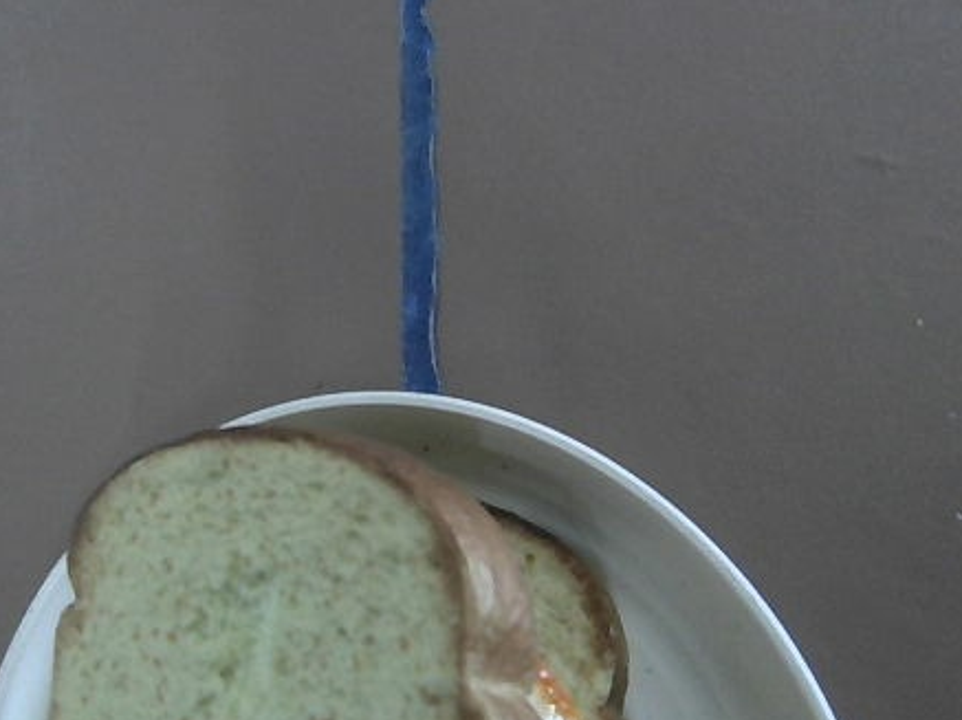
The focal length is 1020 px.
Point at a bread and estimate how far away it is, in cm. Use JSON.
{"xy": [298, 663], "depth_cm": 14.7}
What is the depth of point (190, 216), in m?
0.295
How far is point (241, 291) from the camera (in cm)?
28.4
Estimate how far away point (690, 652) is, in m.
0.214
